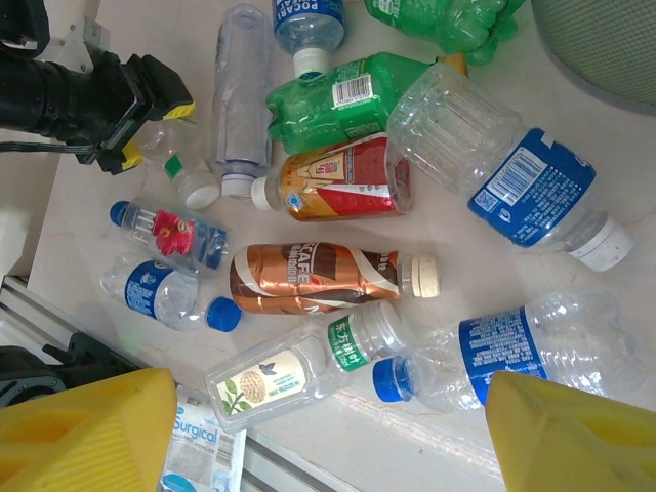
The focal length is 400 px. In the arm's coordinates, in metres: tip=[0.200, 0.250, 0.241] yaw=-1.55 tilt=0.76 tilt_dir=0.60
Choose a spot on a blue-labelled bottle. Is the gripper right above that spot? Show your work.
Blue-labelled bottle: at (309, 26)
Spot straight below the gripper: (461, 338)
Offset right in the image ≈ -0.111 m
Offset up in the image ≈ 0.250 m
Image right, in the arm's axes = (cos(yaw), sin(yaw)) = (cos(-1.55), sin(-1.55)) = (0.021, -1.000)
Image up, in the arm's axes = (-sin(yaw), cos(yaw)) = (1.000, 0.021)
Move = offset right * image right + offset up * image up = -0.111 * (0.021, -1.000) + 0.250 * (1.000, 0.021) = (0.248, 0.116) m
Goal = tip + move = (0.200, 0.250) + (0.248, 0.116) = (0.448, 0.366) m
Length of the move = sqrt(0.248^2 + 0.116^2) = 0.274 m
Lined up (within 0.02 m)? 0.274 >= 0.02, so no
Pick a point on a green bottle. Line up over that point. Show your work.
Green bottle: at (344, 105)
Spot straight below the gripper: (461, 338)
Offset right in the image ≈ -0.075 m
Offset up in the image ≈ 0.168 m
Image right, in the arm's axes = (cos(yaw), sin(yaw)) = (cos(-1.55), sin(-1.55)) = (0.021, -1.000)
Image up, in the arm's axes = (-sin(yaw), cos(yaw)) = (1.000, 0.021)
Move = offset right * image right + offset up * image up = -0.075 * (0.021, -1.000) + 0.168 * (1.000, 0.021) = (0.166, 0.079) m
Goal = tip + move = (0.200, 0.250) + (0.166, 0.079) = (0.366, 0.329) m
Length of the move = sqrt(0.166^2 + 0.079^2) = 0.184 m
Lined up before moving (within 0.02 m)? 0.184 >= 0.02, so no
